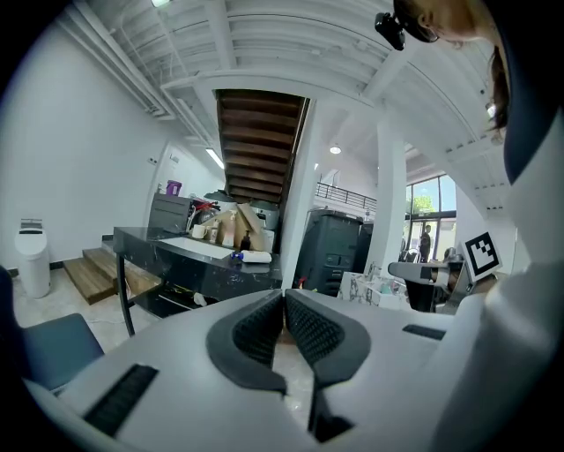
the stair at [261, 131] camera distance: 186.5 cm.
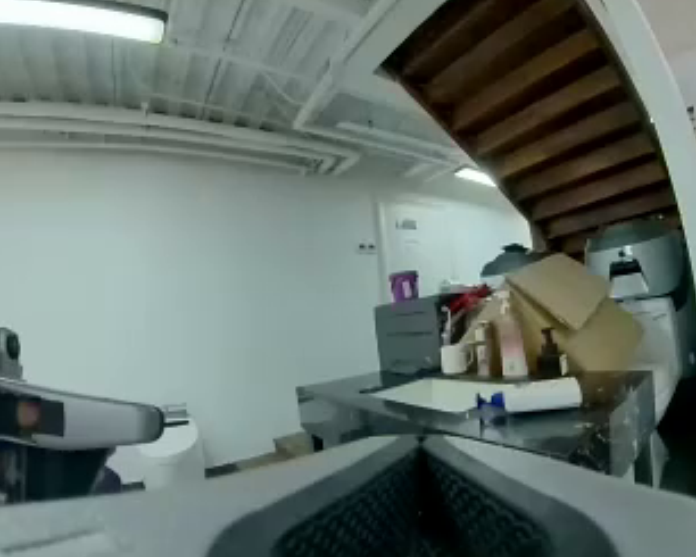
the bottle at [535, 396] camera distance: 56.0 cm.
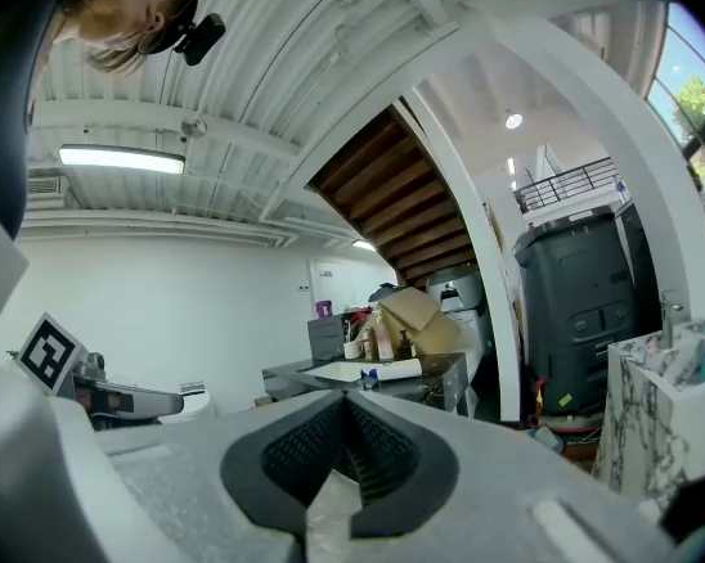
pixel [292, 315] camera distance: 303.7 cm.
